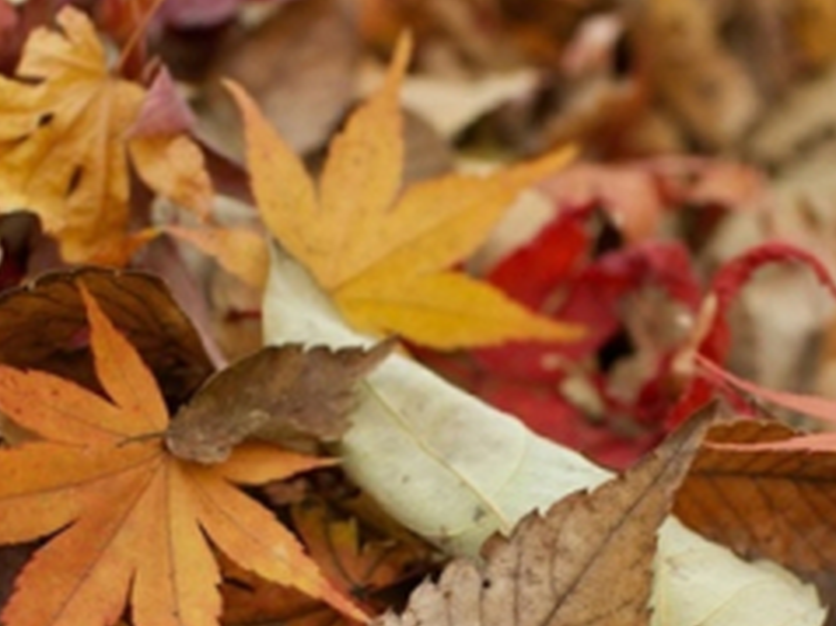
Input: If I'm looking through this camera, how far away is the yellow maple leaf near x=393, y=229? [cm] Roughly is fine.
Output: 29 cm
Input: Estimate how far from the lens the orange maple leaf near x=103, y=529 is. [cm] Roughly is fine.
Output: 25 cm
Input: How far into the scene is the large tan leaf near x=522, y=477, counting from the camera? [cm] Roughly is fine.
Output: 27 cm
